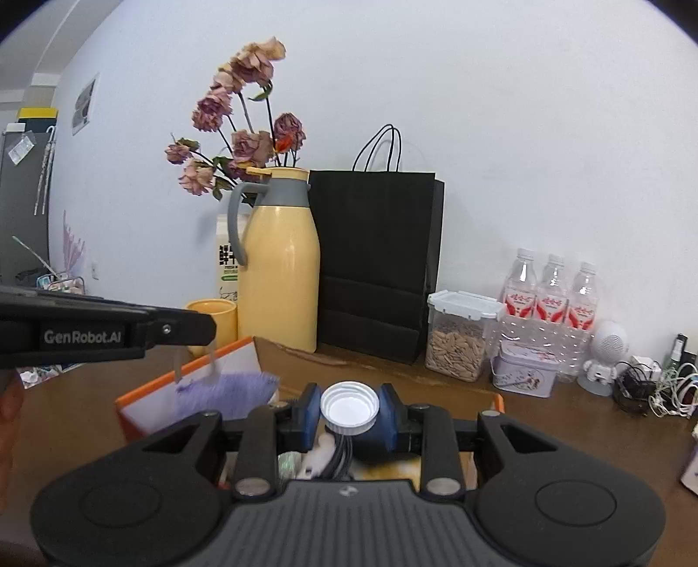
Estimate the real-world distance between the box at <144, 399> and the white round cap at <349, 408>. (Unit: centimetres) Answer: around 24.5 cm
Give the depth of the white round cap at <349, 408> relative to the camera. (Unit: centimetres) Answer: around 14.0 cm
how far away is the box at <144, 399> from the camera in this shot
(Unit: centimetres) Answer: around 26.8 cm
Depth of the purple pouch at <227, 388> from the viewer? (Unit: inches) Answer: around 9.7 in
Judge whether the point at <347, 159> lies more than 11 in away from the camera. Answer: yes
